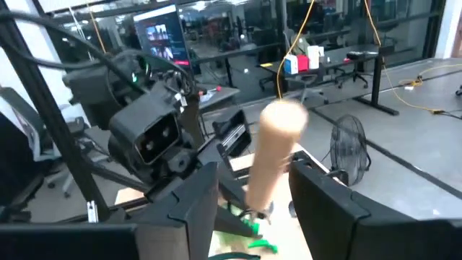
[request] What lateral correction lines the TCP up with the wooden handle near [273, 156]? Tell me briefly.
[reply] 0.6 cm to the right, more or less.
